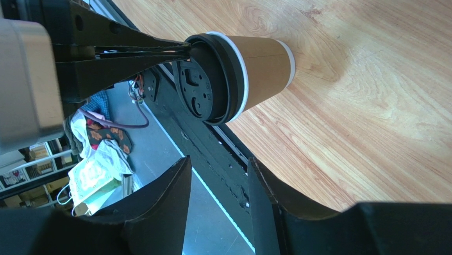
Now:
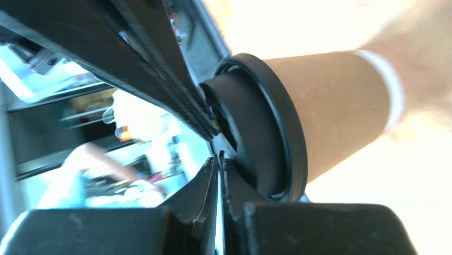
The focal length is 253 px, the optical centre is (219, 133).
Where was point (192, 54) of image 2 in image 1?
[156, 104]
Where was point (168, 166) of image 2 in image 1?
hidden
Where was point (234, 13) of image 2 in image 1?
hidden
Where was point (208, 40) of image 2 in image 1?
[173, 85]
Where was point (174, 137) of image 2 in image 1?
hidden
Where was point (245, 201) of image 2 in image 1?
on the gripper
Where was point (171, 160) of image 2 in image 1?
hidden
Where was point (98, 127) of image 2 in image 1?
hidden
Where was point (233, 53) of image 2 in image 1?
hidden
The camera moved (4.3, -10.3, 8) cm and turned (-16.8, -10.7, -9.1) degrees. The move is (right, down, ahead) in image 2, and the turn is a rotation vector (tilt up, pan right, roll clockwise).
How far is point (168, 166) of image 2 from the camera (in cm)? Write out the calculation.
Match in image 1: hidden, so can't triangulate
Depth by eye: about 106.2 cm
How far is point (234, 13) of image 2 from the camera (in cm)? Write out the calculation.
Match in image 1: hidden, so can't triangulate
Depth by eye: about 29.0 cm
